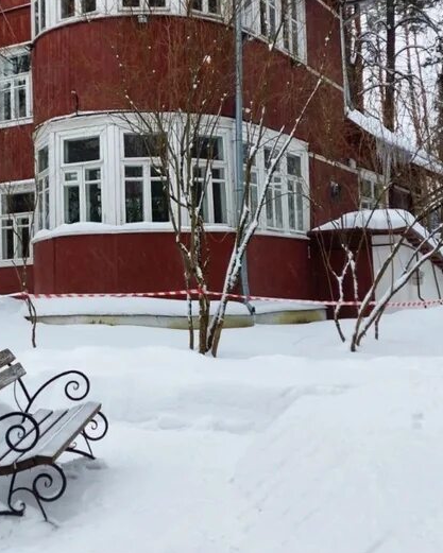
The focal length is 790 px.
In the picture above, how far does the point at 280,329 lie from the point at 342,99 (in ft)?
20.6

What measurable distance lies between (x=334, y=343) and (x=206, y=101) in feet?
14.0

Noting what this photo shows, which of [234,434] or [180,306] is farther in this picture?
[180,306]

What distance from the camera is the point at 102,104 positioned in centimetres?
1310

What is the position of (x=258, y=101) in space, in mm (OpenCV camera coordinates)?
(543, -2569, 11441)

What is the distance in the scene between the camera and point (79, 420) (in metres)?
5.69

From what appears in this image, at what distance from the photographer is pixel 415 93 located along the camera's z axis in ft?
41.7

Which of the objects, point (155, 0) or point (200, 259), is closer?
point (200, 259)

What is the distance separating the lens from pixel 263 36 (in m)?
10.5

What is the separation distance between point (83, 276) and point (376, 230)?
662 centimetres

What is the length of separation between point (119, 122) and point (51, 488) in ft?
28.4

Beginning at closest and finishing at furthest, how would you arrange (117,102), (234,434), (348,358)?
(234,434) → (348,358) → (117,102)

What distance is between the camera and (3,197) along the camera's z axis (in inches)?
665

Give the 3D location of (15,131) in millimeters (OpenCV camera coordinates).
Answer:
(-4458, -3145, 16571)

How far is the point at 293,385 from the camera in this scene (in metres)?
7.29

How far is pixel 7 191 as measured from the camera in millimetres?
14331

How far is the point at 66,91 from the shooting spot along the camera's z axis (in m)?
13.5

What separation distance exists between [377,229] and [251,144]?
17.7 feet

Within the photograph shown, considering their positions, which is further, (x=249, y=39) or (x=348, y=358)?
(x=249, y=39)

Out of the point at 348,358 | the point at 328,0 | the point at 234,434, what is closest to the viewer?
the point at 234,434

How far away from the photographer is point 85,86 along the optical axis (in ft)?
43.5

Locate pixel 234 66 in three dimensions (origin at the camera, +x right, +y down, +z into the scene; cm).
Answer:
(20, -329, 1213)

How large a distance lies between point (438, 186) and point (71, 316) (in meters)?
6.13
